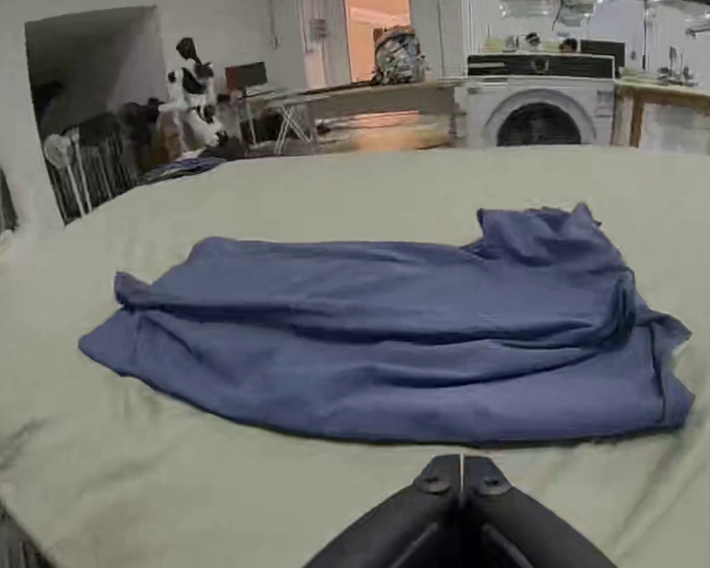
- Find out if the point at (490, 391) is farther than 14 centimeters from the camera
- yes
